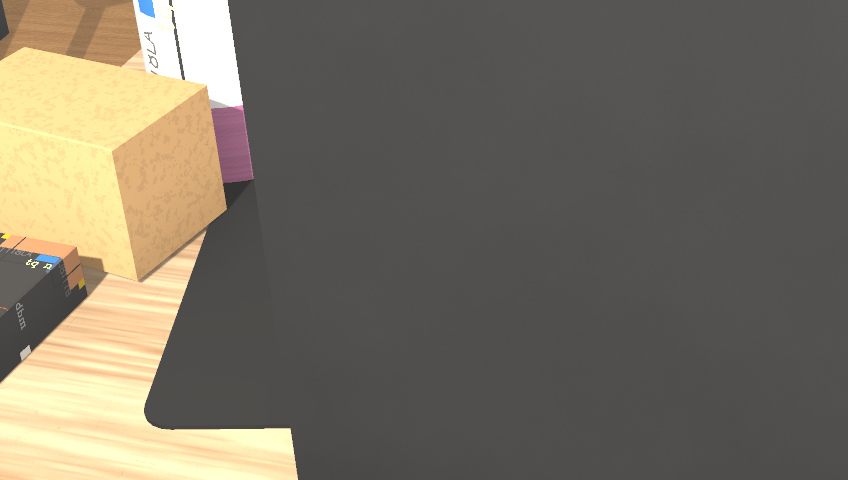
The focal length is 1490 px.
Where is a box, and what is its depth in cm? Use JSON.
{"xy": [105, 159], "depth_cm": 61.6}
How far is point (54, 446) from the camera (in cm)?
55.7
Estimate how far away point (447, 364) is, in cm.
46.0
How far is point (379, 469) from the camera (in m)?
0.496
